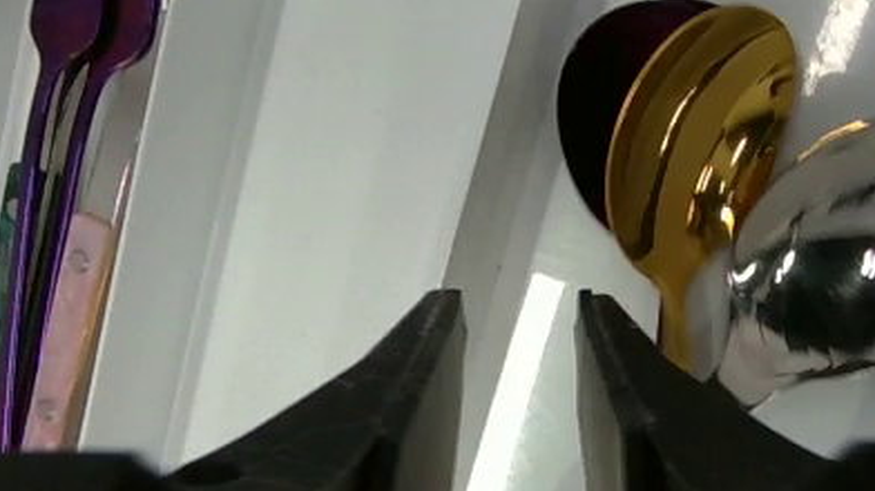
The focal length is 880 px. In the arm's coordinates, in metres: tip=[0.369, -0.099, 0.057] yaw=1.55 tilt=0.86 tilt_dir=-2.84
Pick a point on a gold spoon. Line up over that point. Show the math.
Gold spoon: at (706, 110)
Spot straight below the gripper: (598, 272)
Gap right in the picture ≈ 0.027 m
Gap up in the picture ≈ 0.034 m
Picture right, in the arm's axes = (cos(yaw), sin(yaw)) = (cos(1.55), sin(1.55)) = (0.021, 1.000)
Picture up, in the arm's axes = (-sin(yaw), cos(yaw)) = (-1.000, 0.021)
Move = gap right × picture right + gap up × picture up = 0.027 × (0.021, 1.000) + 0.034 × (-1.000, 0.021) = (-0.033, 0.028) m
New position = tip + move = (0.369, -0.099) + (-0.033, 0.028) = (0.336, -0.071) m
Distance to move = √((-0.033)² + 0.028²) = 0.043 m
Already lined up (within 0.02 m)? 0.043 ≥ 0.02, so no
